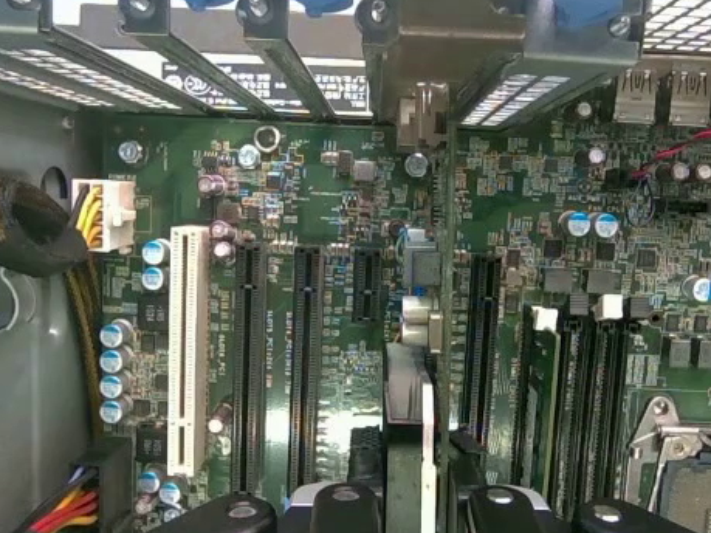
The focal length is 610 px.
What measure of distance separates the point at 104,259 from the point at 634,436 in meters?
0.200

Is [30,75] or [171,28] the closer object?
[171,28]

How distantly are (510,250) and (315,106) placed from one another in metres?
0.083

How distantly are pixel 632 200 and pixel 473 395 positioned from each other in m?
0.089

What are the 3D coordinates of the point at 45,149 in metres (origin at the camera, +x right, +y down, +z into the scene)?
(-0.097, -0.037, 0.193)

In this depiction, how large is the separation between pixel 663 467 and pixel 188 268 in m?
0.182

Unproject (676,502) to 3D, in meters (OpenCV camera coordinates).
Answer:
(0.117, 0.086, 0.217)

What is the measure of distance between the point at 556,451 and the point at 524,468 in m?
0.013

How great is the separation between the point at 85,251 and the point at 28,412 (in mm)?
56

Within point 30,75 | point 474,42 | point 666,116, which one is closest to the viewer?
point 474,42

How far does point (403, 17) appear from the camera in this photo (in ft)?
0.317

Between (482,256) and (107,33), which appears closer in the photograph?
(107,33)

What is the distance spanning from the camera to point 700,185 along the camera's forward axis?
0.205 metres

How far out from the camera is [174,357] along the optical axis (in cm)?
21.1

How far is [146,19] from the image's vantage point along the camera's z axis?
104 mm

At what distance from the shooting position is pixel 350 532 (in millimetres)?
92

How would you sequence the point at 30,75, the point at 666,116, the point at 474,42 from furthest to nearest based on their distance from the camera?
the point at 666,116
the point at 30,75
the point at 474,42

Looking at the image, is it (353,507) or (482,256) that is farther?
(482,256)

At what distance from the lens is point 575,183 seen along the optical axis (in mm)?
209

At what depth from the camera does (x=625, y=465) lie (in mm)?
217

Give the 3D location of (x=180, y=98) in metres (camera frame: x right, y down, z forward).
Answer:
(-0.052, -0.050, 0.182)

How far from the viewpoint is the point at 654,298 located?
0.694 feet

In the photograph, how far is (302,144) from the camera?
0.212 meters
